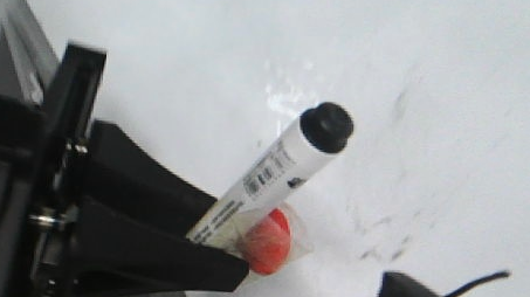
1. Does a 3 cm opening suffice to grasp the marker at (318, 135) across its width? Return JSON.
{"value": true}
